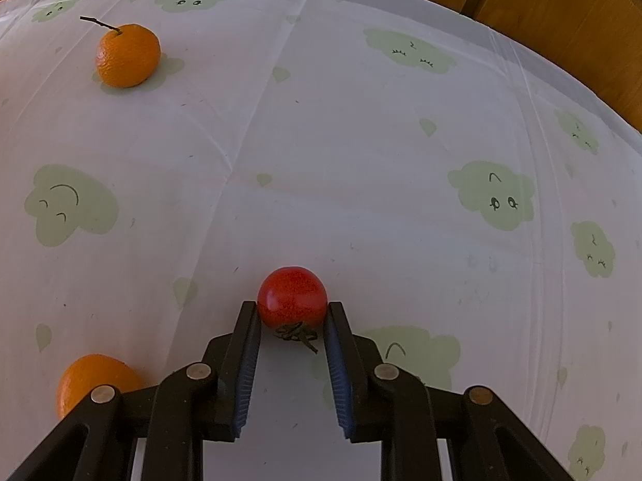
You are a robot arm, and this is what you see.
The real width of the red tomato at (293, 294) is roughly 2.5 centimeters.
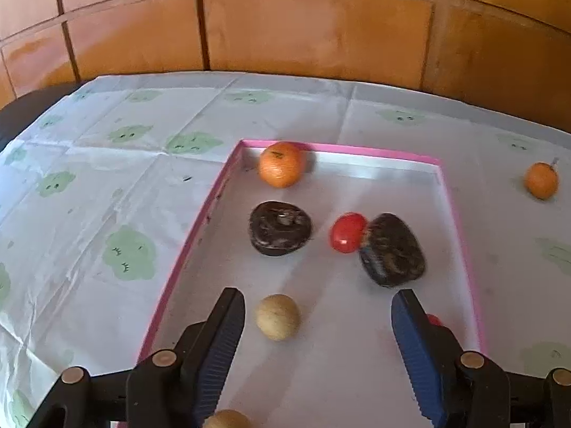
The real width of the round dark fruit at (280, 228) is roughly 4.5 centimeters.
